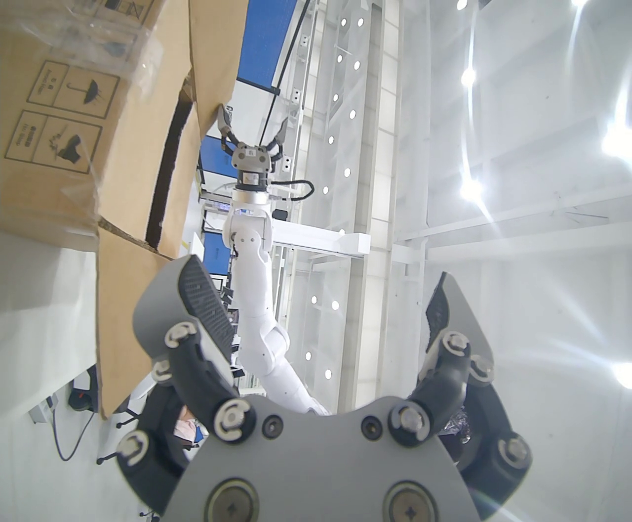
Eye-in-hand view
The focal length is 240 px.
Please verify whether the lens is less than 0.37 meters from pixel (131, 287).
yep
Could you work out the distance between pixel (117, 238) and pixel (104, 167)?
about 51 millimeters
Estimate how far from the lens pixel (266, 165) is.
about 459 millimeters
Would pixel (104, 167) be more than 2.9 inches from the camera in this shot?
yep
